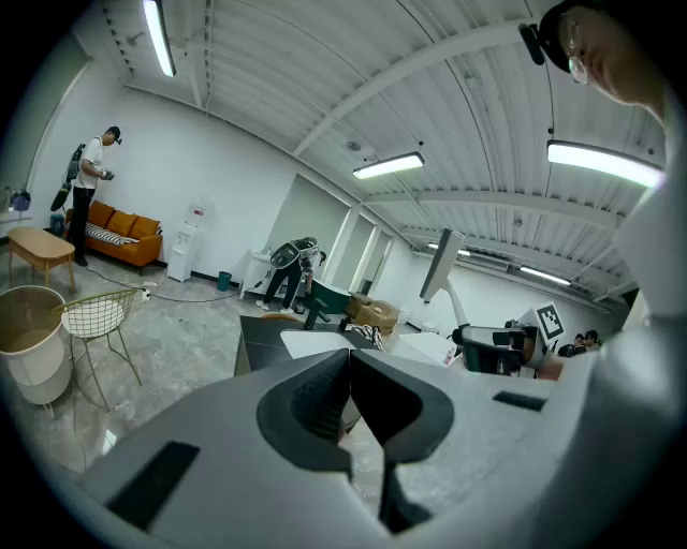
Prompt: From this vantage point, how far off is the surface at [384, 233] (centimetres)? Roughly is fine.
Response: 463 centimetres from the camera.

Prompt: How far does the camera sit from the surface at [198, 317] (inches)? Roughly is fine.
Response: Depth: 56 inches.

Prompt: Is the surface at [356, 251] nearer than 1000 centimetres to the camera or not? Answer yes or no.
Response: Yes.

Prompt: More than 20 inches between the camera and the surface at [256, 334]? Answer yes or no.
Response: Yes.

